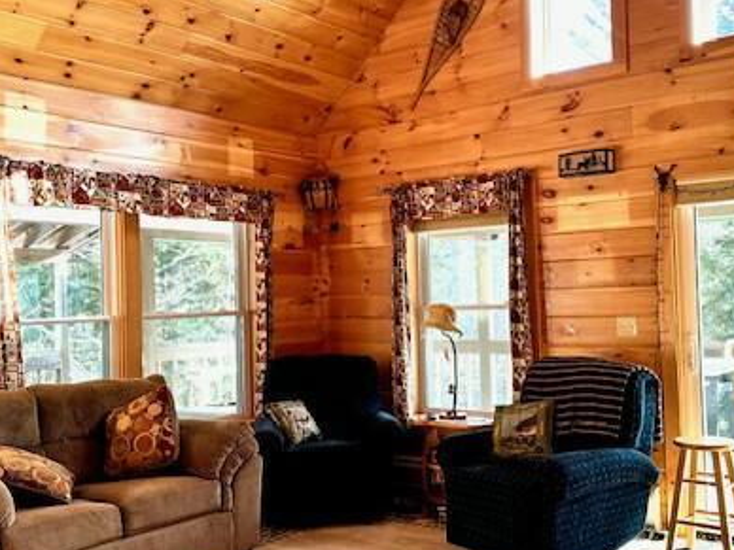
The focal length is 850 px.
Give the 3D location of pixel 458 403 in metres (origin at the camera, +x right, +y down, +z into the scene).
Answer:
(0.60, 0.84, 5.57)

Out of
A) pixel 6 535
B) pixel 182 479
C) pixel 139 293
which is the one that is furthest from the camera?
pixel 139 293

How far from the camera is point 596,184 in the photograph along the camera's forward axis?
4.85 m

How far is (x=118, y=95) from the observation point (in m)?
5.00

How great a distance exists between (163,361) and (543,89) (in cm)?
285

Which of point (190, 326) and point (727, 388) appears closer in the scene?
point (727, 388)

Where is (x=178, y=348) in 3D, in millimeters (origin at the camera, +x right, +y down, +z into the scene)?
(-1175, 461, 5356)

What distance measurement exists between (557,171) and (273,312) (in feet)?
7.04

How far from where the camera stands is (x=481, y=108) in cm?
536

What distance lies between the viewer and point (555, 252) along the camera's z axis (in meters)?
5.03

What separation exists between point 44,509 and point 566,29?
3883 mm

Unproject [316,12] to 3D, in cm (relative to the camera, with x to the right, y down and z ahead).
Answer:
(-31, -166, 535)

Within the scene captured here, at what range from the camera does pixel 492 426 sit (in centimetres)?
451

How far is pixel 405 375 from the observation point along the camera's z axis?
220 inches

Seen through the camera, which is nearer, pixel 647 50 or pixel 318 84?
pixel 647 50

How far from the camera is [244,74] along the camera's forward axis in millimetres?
5440

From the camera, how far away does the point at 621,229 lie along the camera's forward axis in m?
4.75

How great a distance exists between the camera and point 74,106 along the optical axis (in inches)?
188

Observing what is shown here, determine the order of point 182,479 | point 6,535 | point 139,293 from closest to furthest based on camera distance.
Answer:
point 6,535, point 182,479, point 139,293

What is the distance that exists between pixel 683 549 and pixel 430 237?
2490 mm

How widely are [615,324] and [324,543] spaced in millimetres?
2014

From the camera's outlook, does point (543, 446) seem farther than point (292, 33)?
No

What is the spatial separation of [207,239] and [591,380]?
261 centimetres
